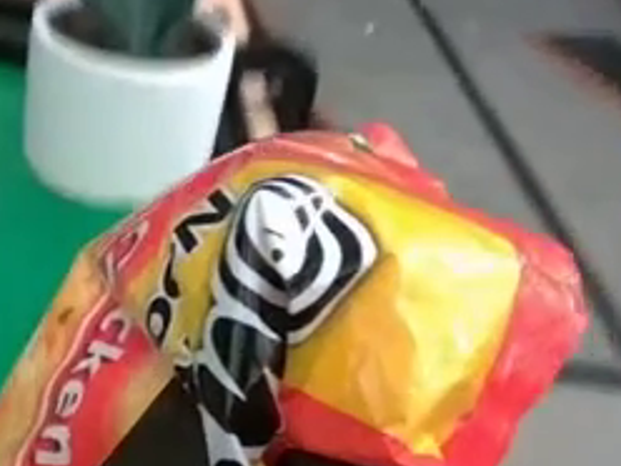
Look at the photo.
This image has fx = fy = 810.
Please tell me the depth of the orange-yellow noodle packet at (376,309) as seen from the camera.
Looks like 0.3 feet.
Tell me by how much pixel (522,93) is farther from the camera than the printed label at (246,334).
Approximately 9.9 feet.
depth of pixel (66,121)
I'd say 1.2 feet.
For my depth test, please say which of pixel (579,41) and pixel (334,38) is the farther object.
Pixel (579,41) lies farther out.
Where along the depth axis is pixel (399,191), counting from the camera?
Pixel (399,191) sits about 0.3 feet away.
